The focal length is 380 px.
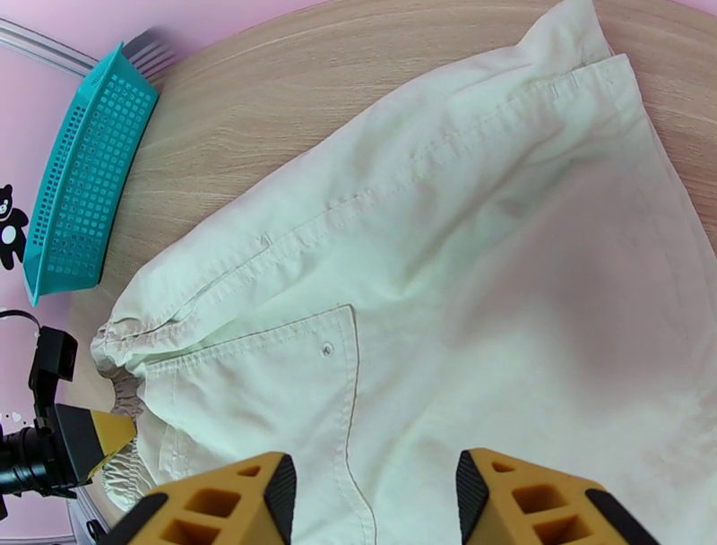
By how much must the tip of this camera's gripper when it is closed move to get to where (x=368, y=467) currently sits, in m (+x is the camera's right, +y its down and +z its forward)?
(-0.005, 0.051, 0.096)

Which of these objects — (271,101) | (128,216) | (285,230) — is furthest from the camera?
(128,216)

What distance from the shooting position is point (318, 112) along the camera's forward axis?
0.247 metres

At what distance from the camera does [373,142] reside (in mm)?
175

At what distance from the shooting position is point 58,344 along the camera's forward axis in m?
0.238

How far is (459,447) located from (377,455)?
1.74 inches

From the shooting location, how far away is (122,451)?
0.213 metres

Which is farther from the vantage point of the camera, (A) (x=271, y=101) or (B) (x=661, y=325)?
(A) (x=271, y=101)

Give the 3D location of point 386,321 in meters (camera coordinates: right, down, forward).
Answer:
(0.007, 0.021, 0.198)

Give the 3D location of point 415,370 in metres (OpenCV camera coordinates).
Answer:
(0.021, 0.044, 0.186)

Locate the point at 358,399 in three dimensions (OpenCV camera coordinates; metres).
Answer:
(-0.008, 0.063, 0.196)

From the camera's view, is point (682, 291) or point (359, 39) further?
point (359, 39)

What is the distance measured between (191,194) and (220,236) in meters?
0.136

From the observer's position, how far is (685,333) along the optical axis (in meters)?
0.126

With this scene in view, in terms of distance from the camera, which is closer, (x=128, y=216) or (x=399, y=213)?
(x=399, y=213)

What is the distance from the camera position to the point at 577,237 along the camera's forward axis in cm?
15.9

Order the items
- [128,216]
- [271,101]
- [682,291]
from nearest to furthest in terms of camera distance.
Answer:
1. [682,291]
2. [271,101]
3. [128,216]

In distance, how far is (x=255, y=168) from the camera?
0.269 metres

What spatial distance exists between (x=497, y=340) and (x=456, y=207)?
6.6 centimetres

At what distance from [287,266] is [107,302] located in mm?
333

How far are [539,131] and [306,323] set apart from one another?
162 mm

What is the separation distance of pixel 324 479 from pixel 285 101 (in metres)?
0.268

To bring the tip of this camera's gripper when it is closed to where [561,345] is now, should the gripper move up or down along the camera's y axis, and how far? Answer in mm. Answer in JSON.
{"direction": "up", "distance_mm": 20}

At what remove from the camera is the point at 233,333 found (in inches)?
9.14

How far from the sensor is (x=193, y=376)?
24.0 cm

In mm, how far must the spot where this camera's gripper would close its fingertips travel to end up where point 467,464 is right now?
22

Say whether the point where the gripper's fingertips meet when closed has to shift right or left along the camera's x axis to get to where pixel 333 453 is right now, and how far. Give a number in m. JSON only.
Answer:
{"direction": "left", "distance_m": 0.024}
